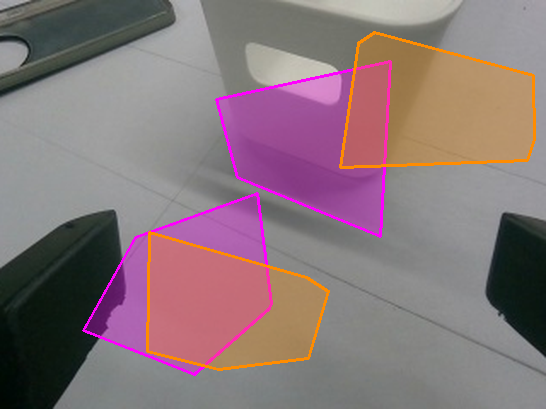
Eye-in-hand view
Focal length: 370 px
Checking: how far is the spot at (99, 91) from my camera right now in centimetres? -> 24.1
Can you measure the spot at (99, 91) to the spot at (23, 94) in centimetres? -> 5.3
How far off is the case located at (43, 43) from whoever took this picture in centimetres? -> 26.5
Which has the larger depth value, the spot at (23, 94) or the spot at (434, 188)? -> spot at (23, 94)
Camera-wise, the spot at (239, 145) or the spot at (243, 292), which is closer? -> spot at (243, 292)
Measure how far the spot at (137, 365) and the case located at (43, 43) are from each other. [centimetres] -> 24.2
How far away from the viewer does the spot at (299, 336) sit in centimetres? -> 15.8
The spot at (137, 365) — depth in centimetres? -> 15.5
